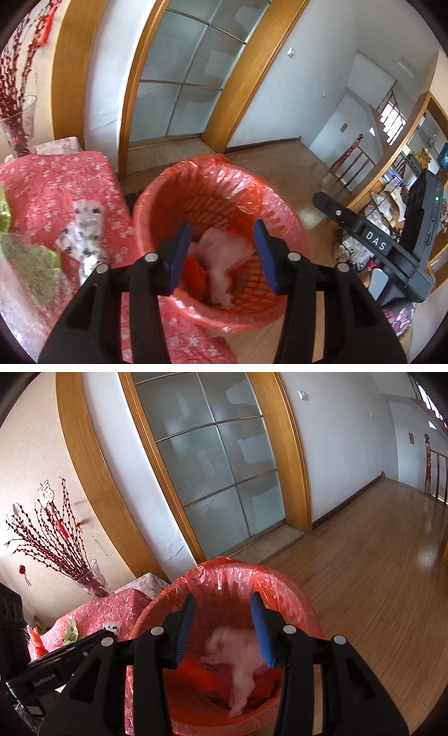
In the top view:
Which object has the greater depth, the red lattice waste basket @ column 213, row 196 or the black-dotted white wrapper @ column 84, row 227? Comparing the black-dotted white wrapper @ column 84, row 227 and the red lattice waste basket @ column 213, row 196, the more distant object is the red lattice waste basket.
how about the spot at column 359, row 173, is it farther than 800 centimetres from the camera Nope
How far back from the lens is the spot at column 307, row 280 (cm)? The estimated depth of the spot at column 307, row 280 from the camera is 6.1 centimetres.
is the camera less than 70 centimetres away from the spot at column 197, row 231 Yep
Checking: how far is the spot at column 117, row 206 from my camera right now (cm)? The spot at column 117, row 206 lies at roughly 19.2 centimetres from the camera.
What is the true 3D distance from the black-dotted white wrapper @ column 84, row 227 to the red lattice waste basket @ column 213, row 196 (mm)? The distance from the black-dotted white wrapper @ column 84, row 227 to the red lattice waste basket @ column 213, row 196 is 262 millimetres.
